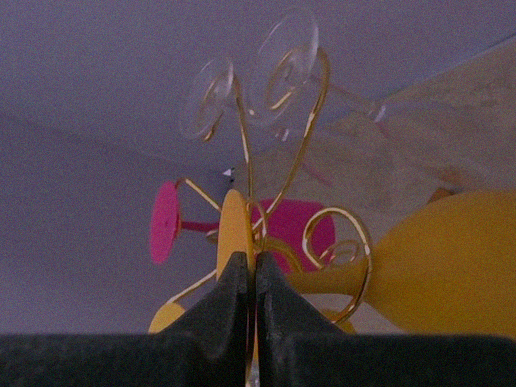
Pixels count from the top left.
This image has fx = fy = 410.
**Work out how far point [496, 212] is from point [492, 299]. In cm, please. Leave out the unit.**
3.5

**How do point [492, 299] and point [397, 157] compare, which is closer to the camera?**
point [492, 299]

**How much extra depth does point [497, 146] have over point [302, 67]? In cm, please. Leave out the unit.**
23.6

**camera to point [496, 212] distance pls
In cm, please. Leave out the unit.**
16.2

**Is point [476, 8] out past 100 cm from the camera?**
no

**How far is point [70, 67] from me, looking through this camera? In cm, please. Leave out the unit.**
61.8

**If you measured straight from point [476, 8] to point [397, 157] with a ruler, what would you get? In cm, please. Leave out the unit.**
20.0

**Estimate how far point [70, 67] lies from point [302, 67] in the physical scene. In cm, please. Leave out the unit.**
50.8

